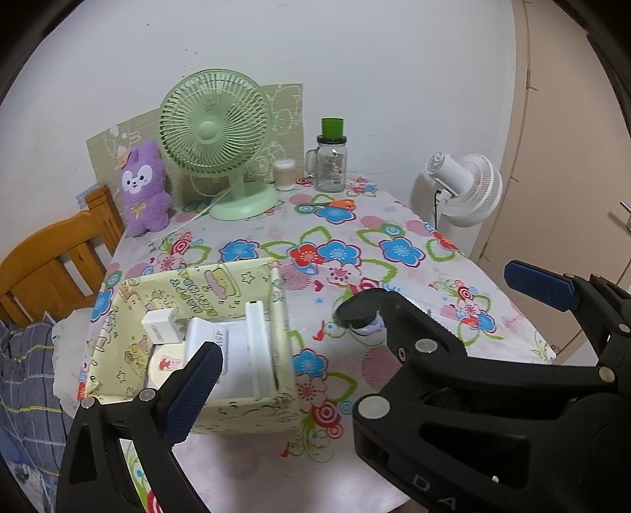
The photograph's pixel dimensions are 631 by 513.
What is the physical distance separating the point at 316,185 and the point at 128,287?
0.49 metres

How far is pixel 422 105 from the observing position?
2.044 ft

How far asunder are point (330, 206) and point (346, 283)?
0.789 ft

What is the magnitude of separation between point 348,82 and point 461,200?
525mm

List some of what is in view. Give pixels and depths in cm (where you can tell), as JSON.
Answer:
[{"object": "swab tub", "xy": [284, 173], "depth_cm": 56.8}, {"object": "green desk fan", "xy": [215, 130], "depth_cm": 32.3}, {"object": "yellow cartoon-print box", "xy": [275, 299], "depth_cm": 20.6}, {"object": "green-lidded glass mug", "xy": [330, 161]}, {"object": "white floor fan", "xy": [469, 189], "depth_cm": 66.5}, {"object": "black disc", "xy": [357, 308], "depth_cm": 29.0}]

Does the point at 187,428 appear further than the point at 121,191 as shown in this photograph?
No

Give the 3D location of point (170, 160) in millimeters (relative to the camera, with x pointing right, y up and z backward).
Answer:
(-283, 220, -363)

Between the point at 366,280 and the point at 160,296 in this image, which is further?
the point at 366,280

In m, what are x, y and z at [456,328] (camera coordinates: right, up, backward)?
(0.187, -0.071, -0.284)

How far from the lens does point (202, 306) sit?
10.33 inches

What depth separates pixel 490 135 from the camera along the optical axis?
0.78 meters

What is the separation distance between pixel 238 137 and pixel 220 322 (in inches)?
11.89

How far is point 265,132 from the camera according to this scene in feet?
1.23

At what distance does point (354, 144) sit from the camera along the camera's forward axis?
65.7 centimetres

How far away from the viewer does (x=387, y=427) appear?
0.05 meters

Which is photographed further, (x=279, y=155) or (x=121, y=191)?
(x=279, y=155)

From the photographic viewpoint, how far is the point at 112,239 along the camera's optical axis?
0.48 metres

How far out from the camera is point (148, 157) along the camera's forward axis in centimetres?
41.4
